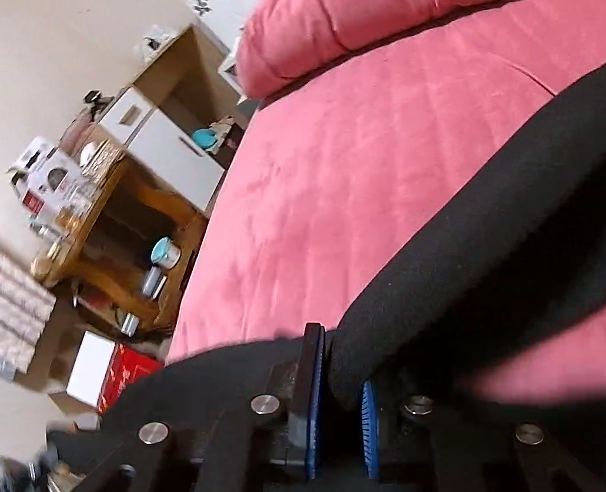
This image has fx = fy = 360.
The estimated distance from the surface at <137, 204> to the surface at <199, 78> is 1013mm.
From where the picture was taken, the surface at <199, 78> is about 2070mm away.
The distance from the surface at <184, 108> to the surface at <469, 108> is 2269mm.
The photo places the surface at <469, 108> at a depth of 322mm.
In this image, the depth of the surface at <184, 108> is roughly 2218mm.
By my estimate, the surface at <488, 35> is 370mm from the camera.
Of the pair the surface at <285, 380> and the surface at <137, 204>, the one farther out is the surface at <137, 204>.
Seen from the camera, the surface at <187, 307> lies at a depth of 499mm.
